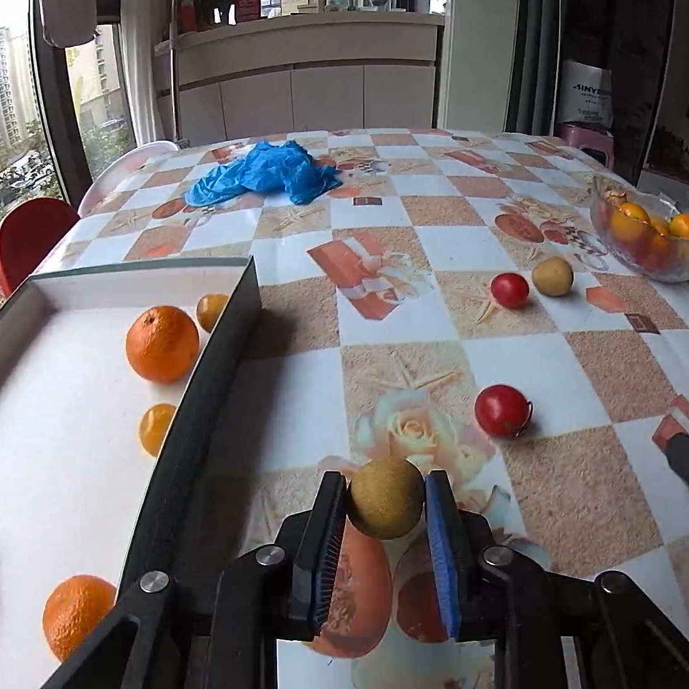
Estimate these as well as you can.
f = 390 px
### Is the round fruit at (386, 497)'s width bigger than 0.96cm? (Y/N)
Y

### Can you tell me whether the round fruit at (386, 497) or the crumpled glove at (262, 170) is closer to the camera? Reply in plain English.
Between the round fruit at (386, 497) and the crumpled glove at (262, 170), the lens is nearest to the round fruit.

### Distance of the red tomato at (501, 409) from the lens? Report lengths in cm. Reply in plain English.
The distance from the camera to the red tomato at (501, 409) is 15.2cm.

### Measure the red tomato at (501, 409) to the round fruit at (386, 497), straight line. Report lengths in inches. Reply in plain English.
The estimated distance from the round fruit at (386, 497) to the red tomato at (501, 409) is 2.7in.

